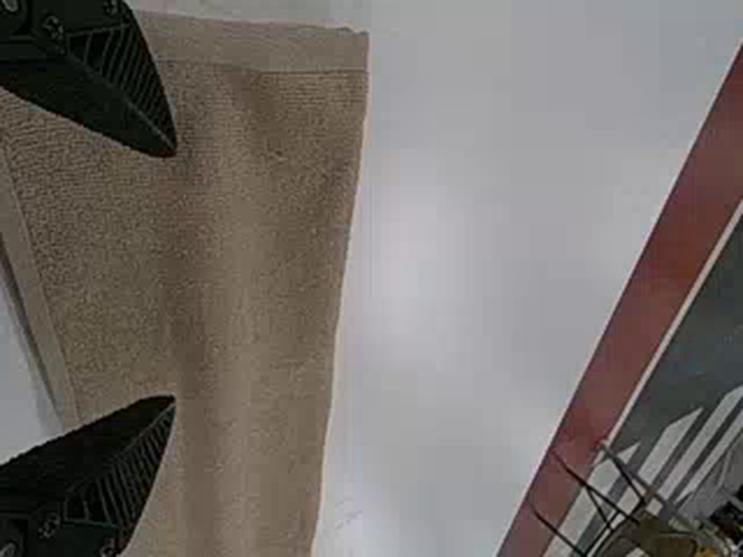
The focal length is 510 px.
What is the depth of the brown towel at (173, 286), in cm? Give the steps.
Physical size ≈ 15.9 cm
Endpoints: (6, 274), (337, 299)
Size in pixels = √((337 - 6)² + (299 - 274)²) = 332 px
Depth = focal length · physical size / size in pixels = 510 · 15.9 / 332 = 24.4 cm
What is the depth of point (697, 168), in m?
2.196
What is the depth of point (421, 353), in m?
0.388
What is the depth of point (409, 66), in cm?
25.5
